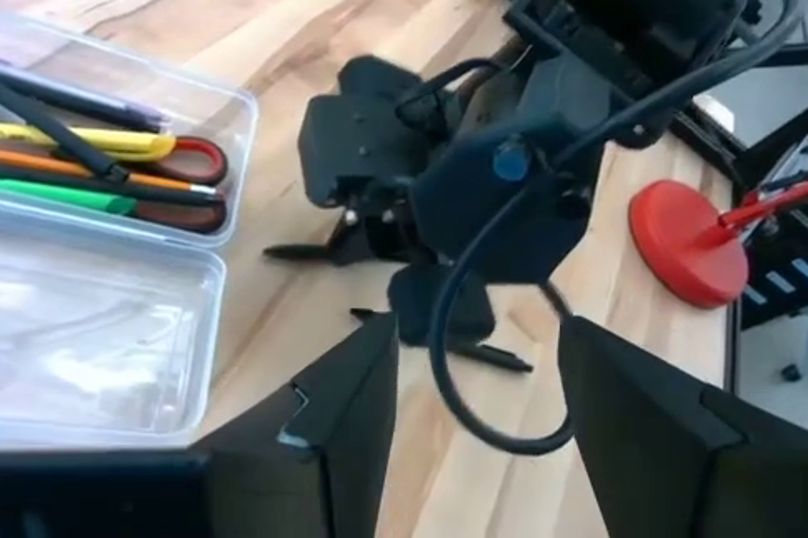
Is a rightward sweep from the image centre the one that risks meeting the coloured pens located at (35, 164)? No.
Which side of the scissors located at (190, 174) is the coloured pens located at (35, 164) not on, left or right? Right.
Scanning this image right to left, as in Arabic, would you reach the scissors located at (190, 174) before or after the centre? After.
